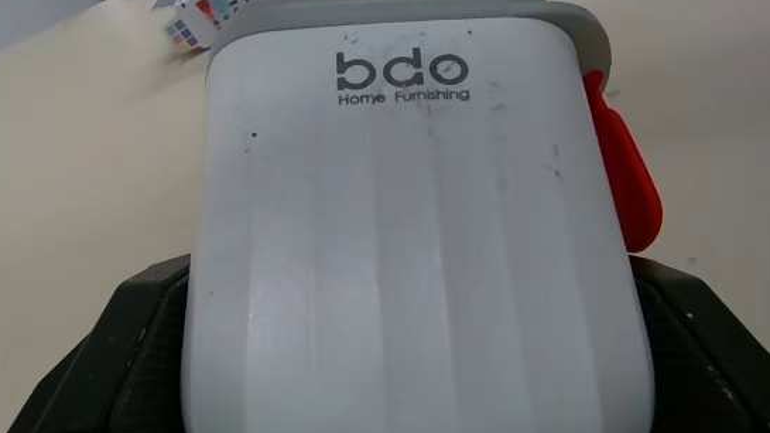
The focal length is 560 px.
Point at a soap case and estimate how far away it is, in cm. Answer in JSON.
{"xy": [413, 292], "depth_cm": 6.6}
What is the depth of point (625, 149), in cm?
9.1
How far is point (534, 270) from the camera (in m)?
0.067
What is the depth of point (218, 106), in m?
0.087
